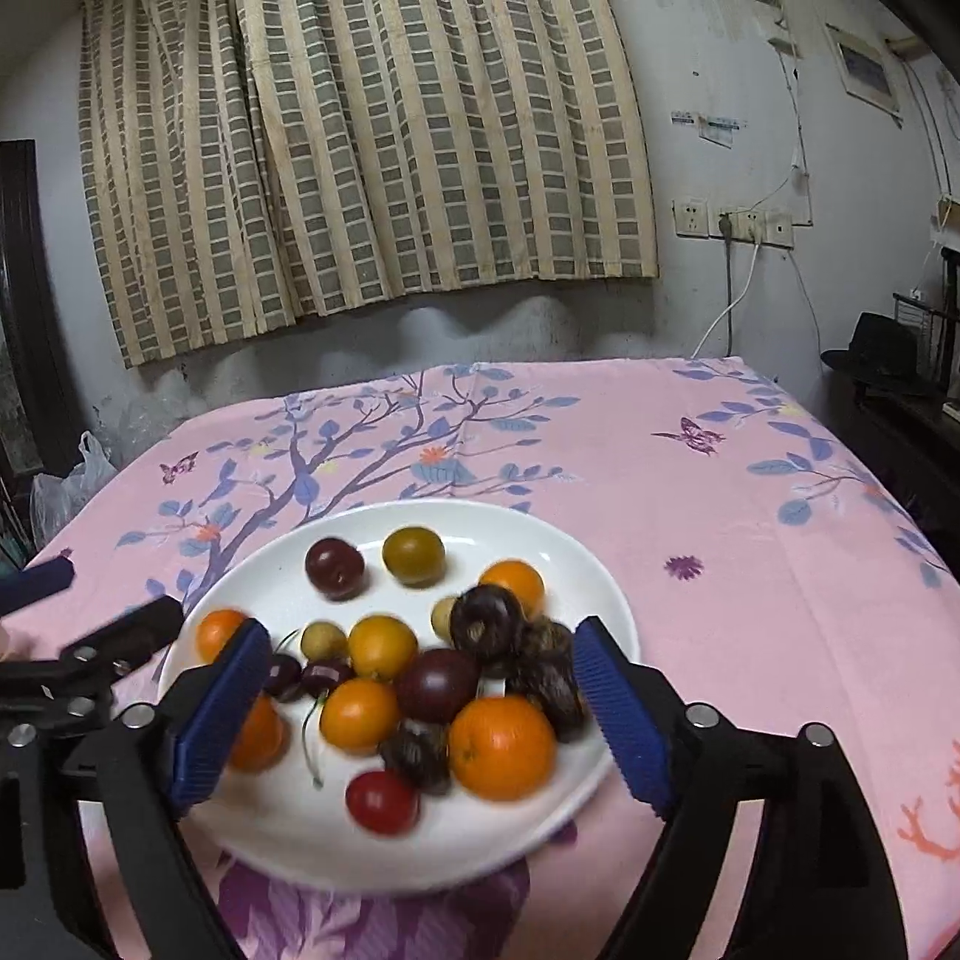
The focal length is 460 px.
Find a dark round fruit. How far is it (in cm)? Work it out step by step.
Location: (336, 568)
Opposite edges: (313, 545), (359, 591)
Size in the image = √((359 - 313)² + (591 - 545)²) = 65 px
Actual size ≈ 4.1 cm
Distance from the camera = focal length · actual size / size in the image = 460 · 4.1 / 65 = 29.0 cm
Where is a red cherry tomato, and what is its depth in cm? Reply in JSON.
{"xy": [381, 801], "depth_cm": 14.8}
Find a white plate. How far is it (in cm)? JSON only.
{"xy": [295, 831], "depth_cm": 15.8}
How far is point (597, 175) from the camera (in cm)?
68.0
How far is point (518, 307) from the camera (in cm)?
95.0
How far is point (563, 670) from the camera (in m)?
0.171
